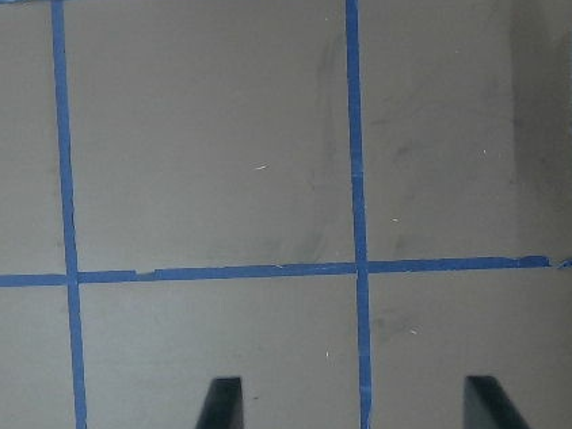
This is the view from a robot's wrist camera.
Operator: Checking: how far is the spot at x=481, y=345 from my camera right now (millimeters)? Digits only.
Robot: 526
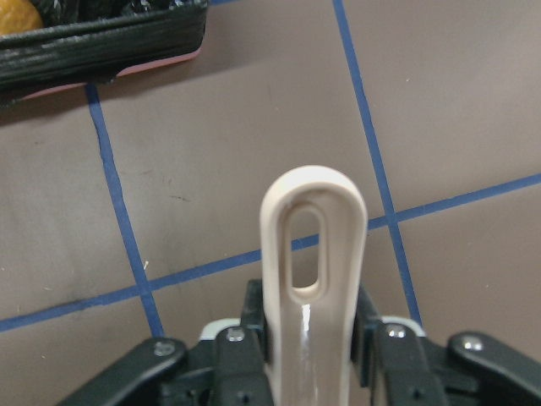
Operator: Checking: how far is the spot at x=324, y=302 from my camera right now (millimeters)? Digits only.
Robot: 141
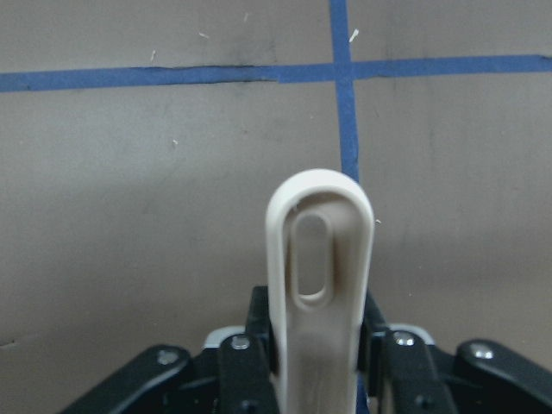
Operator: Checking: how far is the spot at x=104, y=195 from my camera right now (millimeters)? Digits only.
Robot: 218
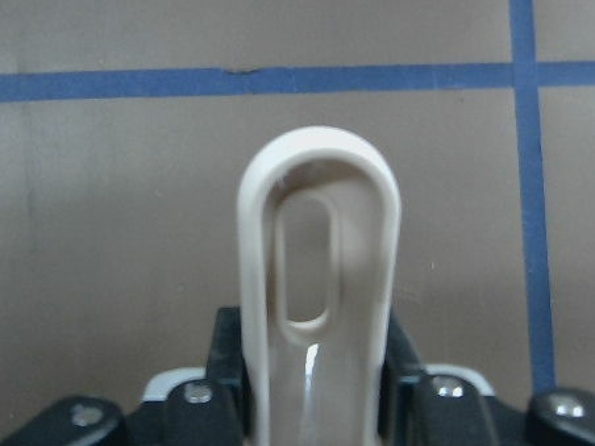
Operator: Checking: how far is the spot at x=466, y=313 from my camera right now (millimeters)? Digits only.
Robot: 239
